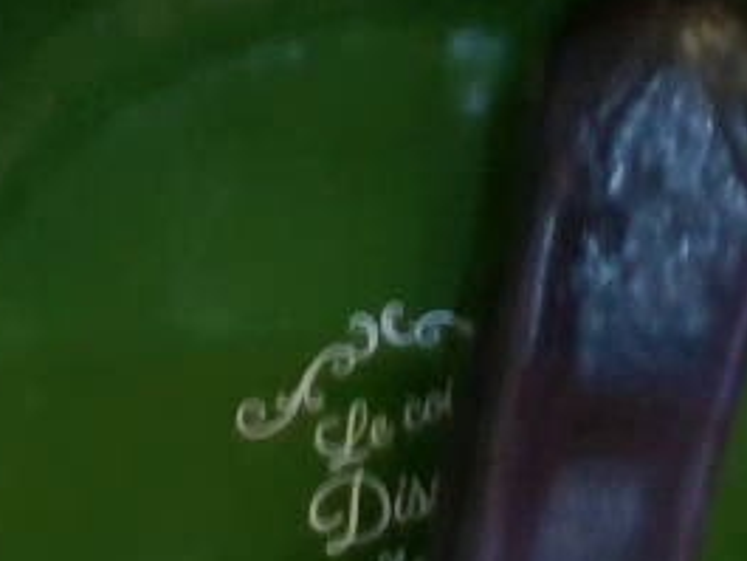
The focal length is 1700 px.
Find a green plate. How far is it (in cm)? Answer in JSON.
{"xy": [26, 472], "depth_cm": 28.1}
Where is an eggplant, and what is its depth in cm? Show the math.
Pixel: (601, 472)
Opposite edges: (473, 455), (709, 511)
Size in the image = √((709 − 473)² + (511 − 455)²) = 243 px
Physical size ≈ 3.6 cm
Depth = focal length × physical size / size in the image = 1700 × 3.6 / 243 = 25.2 cm
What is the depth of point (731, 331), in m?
0.252
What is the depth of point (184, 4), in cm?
27.2
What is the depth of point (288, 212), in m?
0.280
